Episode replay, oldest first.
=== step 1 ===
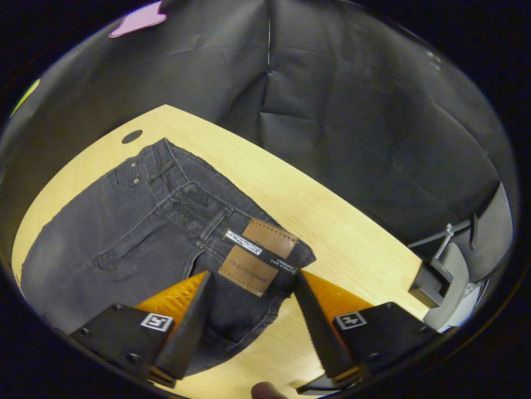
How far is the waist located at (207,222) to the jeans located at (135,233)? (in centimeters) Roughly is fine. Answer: About 8 cm apart.
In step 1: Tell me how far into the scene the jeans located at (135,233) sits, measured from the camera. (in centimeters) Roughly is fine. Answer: 15 cm.
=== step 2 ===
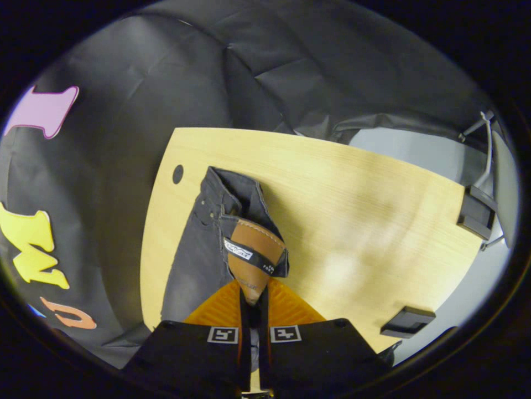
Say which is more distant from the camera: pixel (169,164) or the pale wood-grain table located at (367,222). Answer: Pixel (169,164) is deeper.
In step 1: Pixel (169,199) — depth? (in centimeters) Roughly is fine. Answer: Approximately 18 cm.
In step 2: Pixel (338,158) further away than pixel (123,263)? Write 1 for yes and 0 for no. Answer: 0
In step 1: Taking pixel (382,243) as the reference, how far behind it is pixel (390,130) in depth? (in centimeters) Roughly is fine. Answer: Close to 35 cm.
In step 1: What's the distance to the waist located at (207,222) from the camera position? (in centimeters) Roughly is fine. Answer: I'd estimate 16 cm.
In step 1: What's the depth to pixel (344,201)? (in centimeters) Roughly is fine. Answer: About 20 cm from the camera.
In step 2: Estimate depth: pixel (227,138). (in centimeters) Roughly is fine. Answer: Pixel (227,138) sits about 33 cm away.
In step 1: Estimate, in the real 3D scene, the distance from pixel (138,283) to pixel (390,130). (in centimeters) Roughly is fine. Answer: I'd say 83 cm.
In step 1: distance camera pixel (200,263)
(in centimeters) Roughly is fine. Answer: I'd say 14 cm.
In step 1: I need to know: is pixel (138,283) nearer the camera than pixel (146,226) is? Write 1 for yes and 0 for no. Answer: 1
